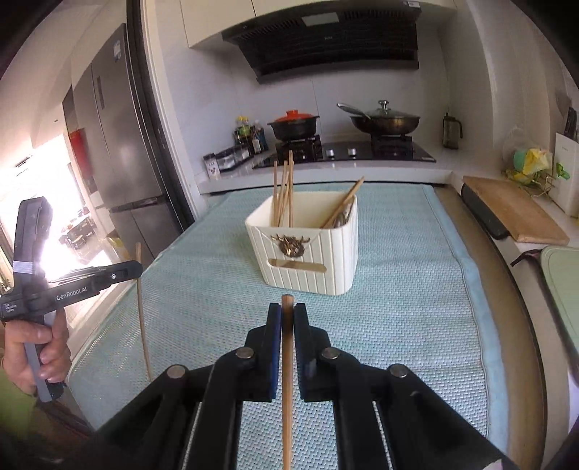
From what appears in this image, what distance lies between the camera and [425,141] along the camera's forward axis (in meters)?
0.973

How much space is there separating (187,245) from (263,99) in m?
1.051

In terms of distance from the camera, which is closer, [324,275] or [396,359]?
[396,359]

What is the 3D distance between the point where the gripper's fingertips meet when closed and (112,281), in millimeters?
183

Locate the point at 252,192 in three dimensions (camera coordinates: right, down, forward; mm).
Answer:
(-125, -217, 814)

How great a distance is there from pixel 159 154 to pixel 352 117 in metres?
0.855

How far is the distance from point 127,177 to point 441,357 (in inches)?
57.27

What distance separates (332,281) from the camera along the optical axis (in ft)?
1.079

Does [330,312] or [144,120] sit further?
[144,120]

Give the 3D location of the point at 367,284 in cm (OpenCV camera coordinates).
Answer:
(13.6, 5.8, 35.4)

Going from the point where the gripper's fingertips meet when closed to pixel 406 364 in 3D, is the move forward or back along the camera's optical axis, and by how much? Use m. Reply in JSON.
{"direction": "forward", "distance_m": 0.096}

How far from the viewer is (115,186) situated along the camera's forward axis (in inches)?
41.96

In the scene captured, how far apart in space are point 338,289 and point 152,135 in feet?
3.130

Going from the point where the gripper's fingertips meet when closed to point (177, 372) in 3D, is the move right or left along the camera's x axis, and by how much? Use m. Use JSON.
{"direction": "left", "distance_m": 0.039}

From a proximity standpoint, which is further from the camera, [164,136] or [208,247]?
[164,136]

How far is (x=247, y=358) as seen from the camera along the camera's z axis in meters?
0.072

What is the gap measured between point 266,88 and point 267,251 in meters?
1.211

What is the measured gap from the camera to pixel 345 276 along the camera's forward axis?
1.071ft

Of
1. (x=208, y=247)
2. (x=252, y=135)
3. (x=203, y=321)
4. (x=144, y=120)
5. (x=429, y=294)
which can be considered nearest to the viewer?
(x=429, y=294)

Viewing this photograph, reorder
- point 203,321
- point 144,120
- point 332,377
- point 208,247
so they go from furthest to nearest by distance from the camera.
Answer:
1. point 144,120
2. point 208,247
3. point 203,321
4. point 332,377

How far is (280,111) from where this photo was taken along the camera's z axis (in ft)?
3.749

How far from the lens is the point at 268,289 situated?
39.1cm

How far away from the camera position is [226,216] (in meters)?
0.698

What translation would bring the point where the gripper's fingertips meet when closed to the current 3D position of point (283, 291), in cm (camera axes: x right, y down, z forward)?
(-0.6, 3.5, 25.3)

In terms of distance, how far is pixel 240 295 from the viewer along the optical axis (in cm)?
39.3

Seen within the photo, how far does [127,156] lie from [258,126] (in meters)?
0.772

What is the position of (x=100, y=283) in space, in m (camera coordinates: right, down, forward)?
(-0.174, 0.031, 0.153)
